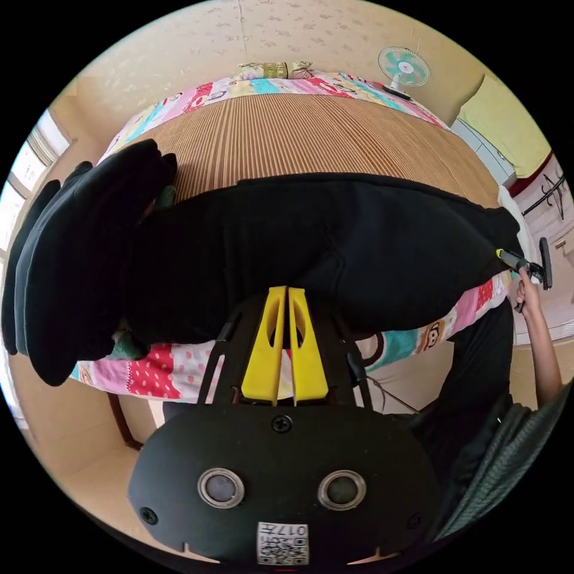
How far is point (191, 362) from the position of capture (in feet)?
0.682

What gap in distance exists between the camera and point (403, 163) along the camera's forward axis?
1.021 ft

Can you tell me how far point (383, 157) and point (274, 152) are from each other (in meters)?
0.281

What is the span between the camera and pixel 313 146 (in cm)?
31.3

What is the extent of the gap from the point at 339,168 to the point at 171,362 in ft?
1.562

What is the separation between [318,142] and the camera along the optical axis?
318 millimetres

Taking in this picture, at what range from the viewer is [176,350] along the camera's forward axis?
0.207 meters

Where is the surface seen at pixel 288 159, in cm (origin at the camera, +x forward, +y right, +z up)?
(29.8, -0.2, 29.0)

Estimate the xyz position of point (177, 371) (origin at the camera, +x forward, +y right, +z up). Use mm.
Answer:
(203, -168, -117)

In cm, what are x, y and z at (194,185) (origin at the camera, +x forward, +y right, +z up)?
(27.7, -19.9, 22.5)

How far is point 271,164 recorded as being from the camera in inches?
11.54

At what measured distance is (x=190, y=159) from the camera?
0.978ft

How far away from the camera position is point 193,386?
19.8 centimetres

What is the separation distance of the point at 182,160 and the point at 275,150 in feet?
0.802

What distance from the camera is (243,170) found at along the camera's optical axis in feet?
0.940
